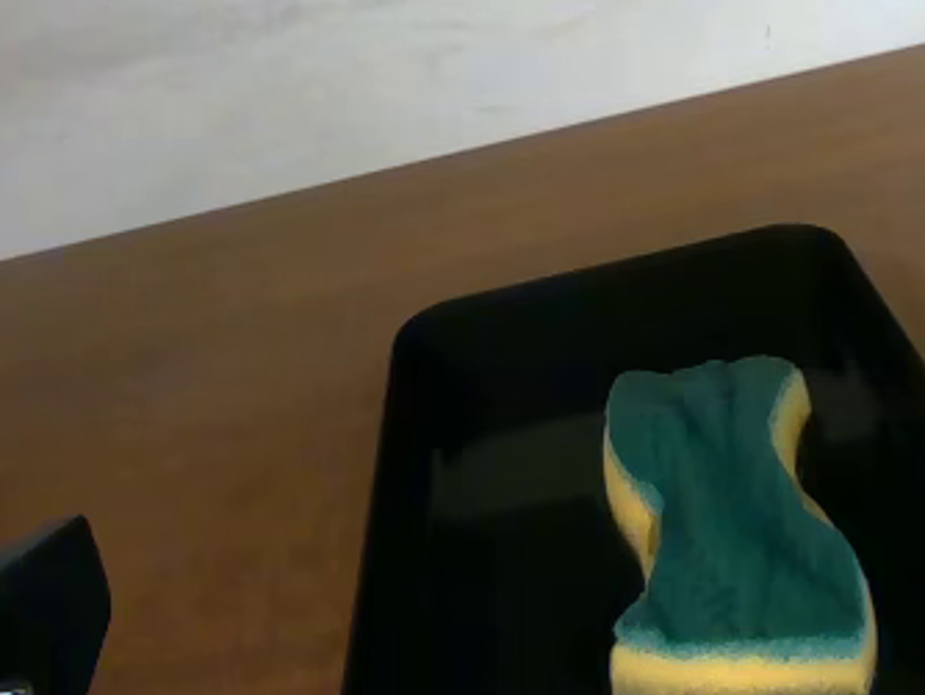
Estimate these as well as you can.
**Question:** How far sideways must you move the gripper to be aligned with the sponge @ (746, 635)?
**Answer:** 5.0 centimeters right.

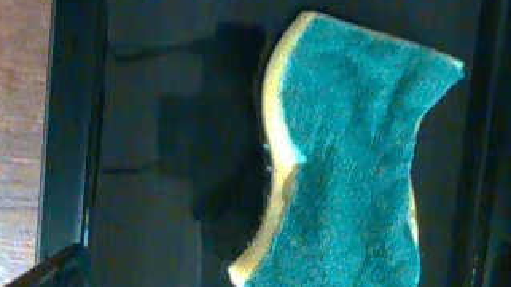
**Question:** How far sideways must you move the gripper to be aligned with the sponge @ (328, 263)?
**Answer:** 1.3 centimeters right.

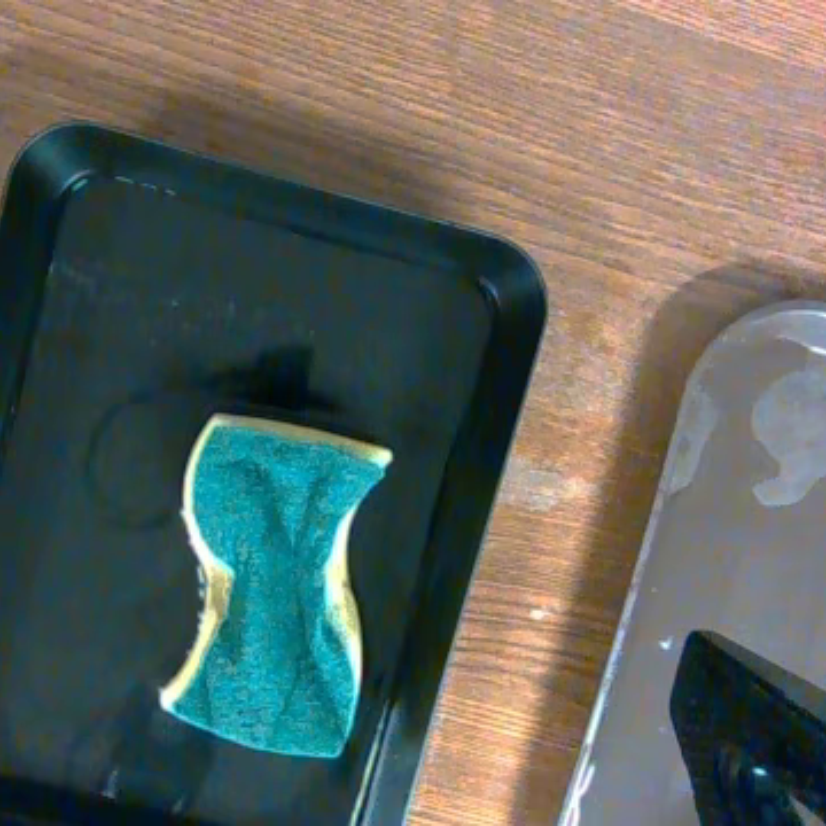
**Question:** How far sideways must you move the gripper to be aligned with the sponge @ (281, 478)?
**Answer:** 1.0 centimeters left.

